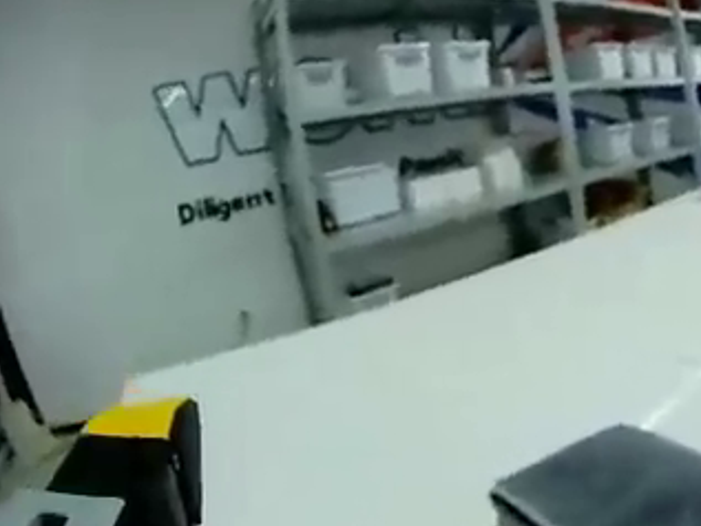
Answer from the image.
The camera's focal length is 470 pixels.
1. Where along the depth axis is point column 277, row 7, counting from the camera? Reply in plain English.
Depth: 2.15 m.
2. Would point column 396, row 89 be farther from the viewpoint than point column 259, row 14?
nope
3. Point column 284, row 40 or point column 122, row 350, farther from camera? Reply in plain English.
Point column 122, row 350, it's more distant.
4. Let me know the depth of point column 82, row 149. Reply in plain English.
It's roughly 2.71 m from the lens.
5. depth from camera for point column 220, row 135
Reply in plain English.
Close to 3.05 m.
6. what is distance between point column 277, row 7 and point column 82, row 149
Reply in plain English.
Best guess: 1.63 m.
